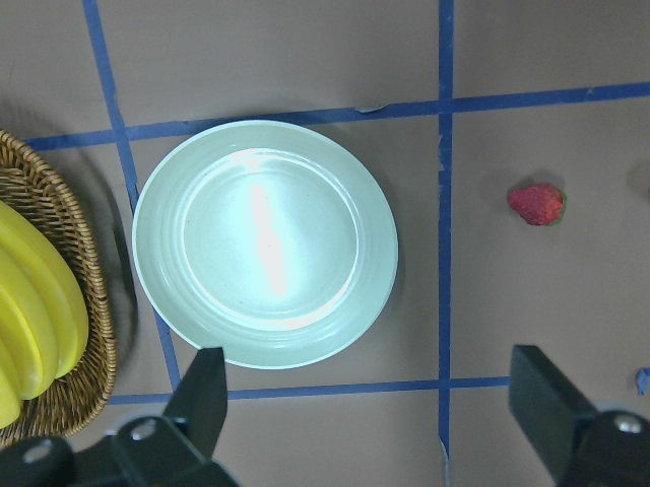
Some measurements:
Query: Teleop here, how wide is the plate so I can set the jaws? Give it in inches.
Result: 7.7 in
